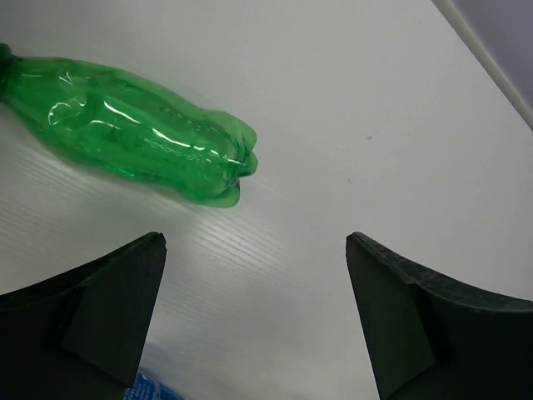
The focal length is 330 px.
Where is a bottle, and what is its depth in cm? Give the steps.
Position in the image: (106, 118)
Opposite edges: (106, 171), (138, 75)
Span in pixels = √((138 − 106)² + (171 − 75)²) = 101 px
Real span ≈ 5.5 cm
Depth = focal length × real span ÷ span in pixels = 330 × 5.5 ÷ 101 = 18.0 cm
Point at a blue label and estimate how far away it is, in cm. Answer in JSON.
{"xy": [143, 383], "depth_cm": 19.3}
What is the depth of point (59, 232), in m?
0.195
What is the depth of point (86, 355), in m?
0.087
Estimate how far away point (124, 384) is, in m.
0.109
